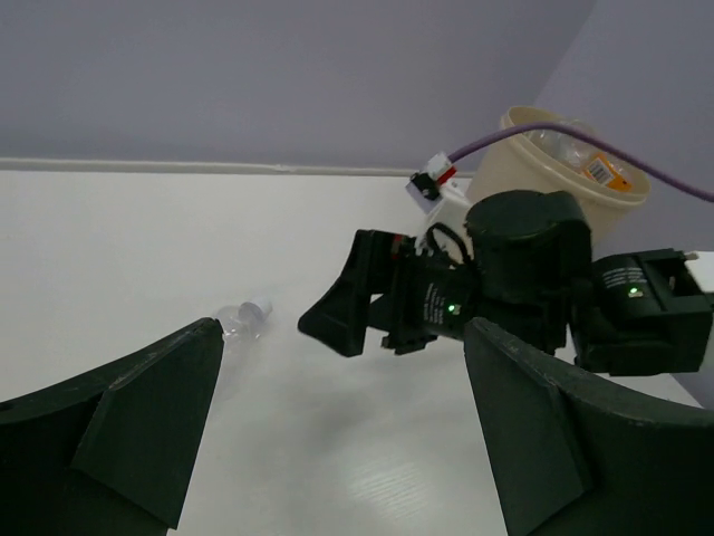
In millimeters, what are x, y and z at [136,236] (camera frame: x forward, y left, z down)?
(569, 293, -50)

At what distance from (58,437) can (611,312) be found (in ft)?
0.983

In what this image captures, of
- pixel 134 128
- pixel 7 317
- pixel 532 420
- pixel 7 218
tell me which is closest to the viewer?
pixel 532 420

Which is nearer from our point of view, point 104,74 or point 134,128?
point 104,74

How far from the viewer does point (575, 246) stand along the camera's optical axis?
0.851 feet

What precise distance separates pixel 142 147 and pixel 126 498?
0.729 m

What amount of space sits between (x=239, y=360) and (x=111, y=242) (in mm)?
233

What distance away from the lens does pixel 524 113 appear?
2.280ft

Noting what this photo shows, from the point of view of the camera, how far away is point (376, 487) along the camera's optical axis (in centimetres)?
43.7

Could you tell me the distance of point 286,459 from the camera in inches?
16.81

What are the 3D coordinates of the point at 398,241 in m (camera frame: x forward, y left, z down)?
(0.340, -0.030, -0.025)

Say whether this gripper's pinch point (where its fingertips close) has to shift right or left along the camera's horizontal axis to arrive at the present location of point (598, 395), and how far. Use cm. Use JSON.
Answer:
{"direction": "right", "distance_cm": 5.0}

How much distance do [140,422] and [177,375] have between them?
20 millimetres

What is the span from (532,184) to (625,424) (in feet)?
1.901

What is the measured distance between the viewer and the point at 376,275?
0.335 metres

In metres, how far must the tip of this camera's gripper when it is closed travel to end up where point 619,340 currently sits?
0.211

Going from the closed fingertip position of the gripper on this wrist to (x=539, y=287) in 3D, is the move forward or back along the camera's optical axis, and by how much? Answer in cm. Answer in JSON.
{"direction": "forward", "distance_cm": 12.5}

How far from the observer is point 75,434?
72 millimetres

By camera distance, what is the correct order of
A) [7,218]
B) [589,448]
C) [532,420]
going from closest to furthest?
[589,448]
[532,420]
[7,218]

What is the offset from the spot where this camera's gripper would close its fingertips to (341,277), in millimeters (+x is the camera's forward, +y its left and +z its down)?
(200, 9, -14)

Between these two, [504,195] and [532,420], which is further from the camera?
[504,195]

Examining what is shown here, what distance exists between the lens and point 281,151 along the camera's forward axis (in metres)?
0.808

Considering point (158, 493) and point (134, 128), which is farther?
point (134, 128)

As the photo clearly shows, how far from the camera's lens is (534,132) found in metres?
0.608

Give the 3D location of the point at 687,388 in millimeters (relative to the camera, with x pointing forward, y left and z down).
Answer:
(741, -563, 195)

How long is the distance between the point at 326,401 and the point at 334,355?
2.52 inches

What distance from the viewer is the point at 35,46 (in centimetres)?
55.1
